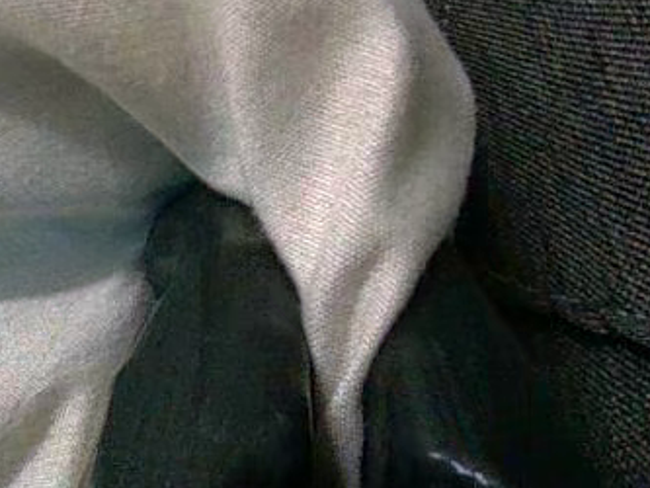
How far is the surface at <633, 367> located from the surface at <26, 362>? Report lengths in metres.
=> 0.061 m.
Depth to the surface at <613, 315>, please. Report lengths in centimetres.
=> 8.7 cm.
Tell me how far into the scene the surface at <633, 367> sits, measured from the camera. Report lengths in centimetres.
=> 8.6 cm.
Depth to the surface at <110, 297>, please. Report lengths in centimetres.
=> 8.4 cm.
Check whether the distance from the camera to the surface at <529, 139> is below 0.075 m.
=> No.
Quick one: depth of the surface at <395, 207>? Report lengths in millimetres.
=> 68 mm.
